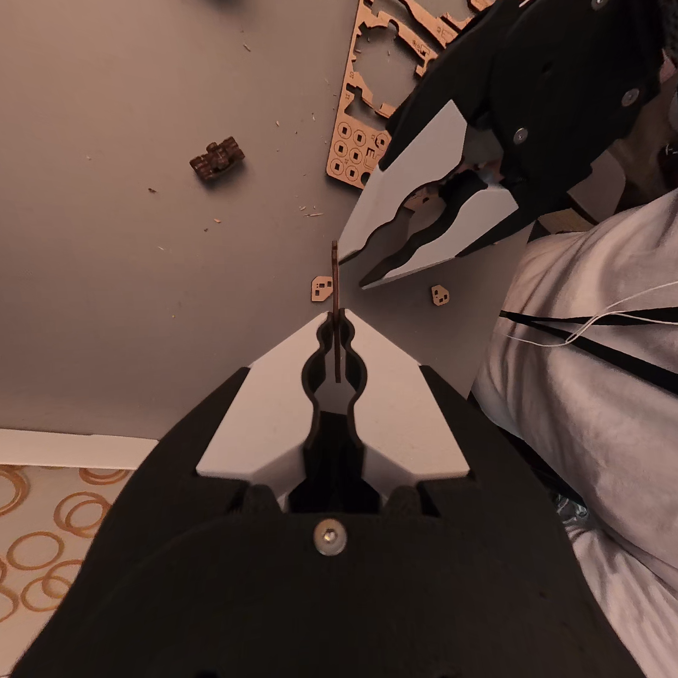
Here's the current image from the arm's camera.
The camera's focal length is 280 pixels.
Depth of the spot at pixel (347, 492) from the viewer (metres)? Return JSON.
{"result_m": 0.25}
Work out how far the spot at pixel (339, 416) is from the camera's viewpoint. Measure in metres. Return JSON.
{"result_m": 0.25}
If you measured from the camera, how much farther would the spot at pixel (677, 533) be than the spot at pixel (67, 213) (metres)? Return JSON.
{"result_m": 0.05}
